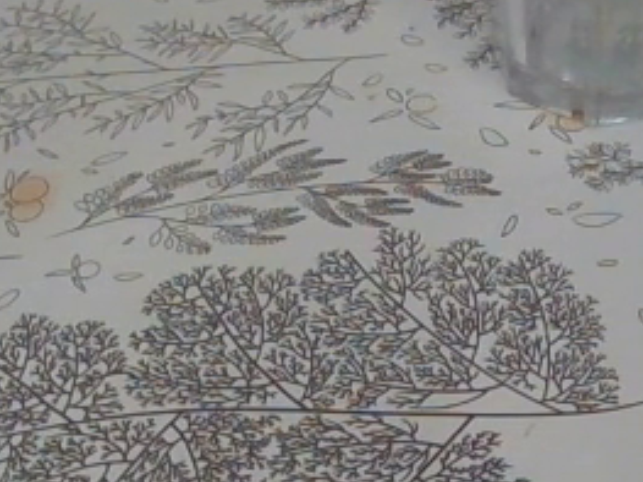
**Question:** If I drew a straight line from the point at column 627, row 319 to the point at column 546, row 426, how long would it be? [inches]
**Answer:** I'd say 1.3 in.

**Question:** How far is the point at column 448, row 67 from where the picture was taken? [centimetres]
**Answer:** It's 27.2 cm away.

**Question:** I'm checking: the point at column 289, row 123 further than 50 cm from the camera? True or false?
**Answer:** False

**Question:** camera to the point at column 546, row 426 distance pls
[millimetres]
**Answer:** It's roughly 190 mm from the lens.

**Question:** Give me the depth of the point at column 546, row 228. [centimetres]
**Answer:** I'd say 22.6 cm.

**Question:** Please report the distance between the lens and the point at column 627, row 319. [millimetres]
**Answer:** Depth: 205 mm.

